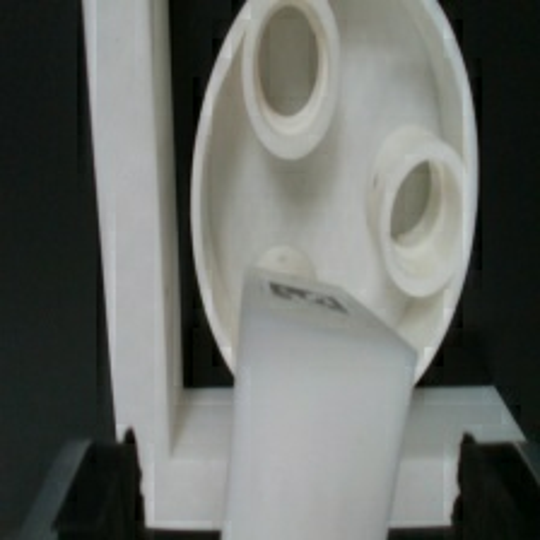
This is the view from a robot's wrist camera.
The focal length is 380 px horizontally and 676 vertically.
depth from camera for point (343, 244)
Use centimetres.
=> Around 16.1 cm.
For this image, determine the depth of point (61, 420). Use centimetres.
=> Its depth is about 17.9 cm.
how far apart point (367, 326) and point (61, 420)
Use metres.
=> I'd say 0.156 m.
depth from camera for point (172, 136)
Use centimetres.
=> About 15.2 cm from the camera.
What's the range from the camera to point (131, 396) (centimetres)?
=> 14.4 cm from the camera.
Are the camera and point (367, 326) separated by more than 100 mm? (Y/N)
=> N
